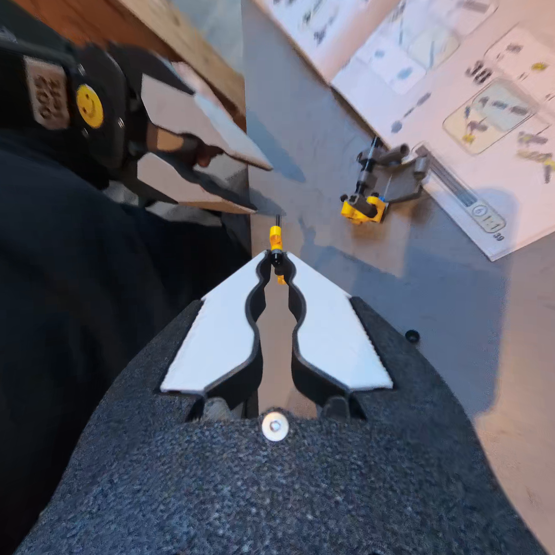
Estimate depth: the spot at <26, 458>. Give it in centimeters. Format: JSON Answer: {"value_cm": 18.3}
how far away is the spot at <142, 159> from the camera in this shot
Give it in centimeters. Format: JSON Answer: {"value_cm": 17.8}
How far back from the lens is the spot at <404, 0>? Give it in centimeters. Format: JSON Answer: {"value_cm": 15.4}
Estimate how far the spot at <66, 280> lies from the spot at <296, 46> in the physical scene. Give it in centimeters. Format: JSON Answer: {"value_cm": 31.1}
